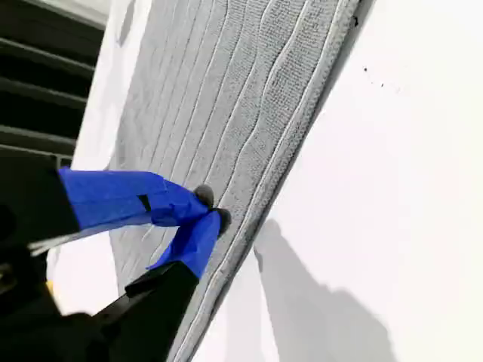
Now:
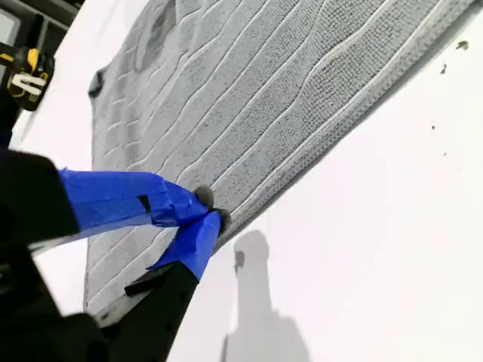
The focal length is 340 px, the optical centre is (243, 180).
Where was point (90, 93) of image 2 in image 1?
hidden
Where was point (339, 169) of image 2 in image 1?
[311, 161]
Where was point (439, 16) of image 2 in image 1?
out of view
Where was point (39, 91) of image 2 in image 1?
hidden
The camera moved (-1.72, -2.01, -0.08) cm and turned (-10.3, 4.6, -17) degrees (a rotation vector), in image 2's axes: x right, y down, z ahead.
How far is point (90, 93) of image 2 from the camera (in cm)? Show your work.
In image 1: hidden, so can't triangulate
Depth ~ 41.1 cm
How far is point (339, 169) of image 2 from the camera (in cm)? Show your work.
In image 1: (311, 161)
Lens distortion: small
With the camera's turn undone = (311, 161) rotated by (10.3, -4.6, 17) degrees = (296, 117)
Parallax in y = 117 - 169 = -52 px
Pixels from centre = 117 - 180 = -63 px
Depth = (focal length * move down - pixels from centre * move ahead) / parallax = (340 * (-2.01) - (-63) * (-0.08)) / (-52) = (-683.4 - 5.04) / (-52) = -688.44 / (-52) = 13.2 cm
